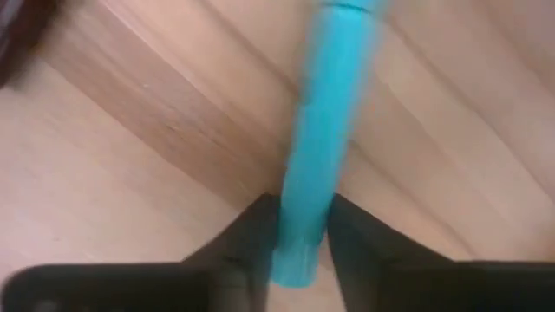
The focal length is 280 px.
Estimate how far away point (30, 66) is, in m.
0.092
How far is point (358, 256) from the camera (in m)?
0.075
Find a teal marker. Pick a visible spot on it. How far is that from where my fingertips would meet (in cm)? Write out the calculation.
Where the fingertips would meet: at (303, 206), depth: about 10.9 cm
Teal marker: at (343, 44), depth: about 8.1 cm
Forward = object depth - fingertip depth = 8.1 - 10.9 = -2.8 cm
Right of the fingertips: about 0.9 cm
Down from the fingertips: about -5.1 cm
Distance = sqrt(forward^2 + right^2 + down^2) = sqrt((-2.8)^2 + 0.9^2 + (-5.1)^2) = 5.9 cm
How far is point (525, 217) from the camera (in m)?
0.116
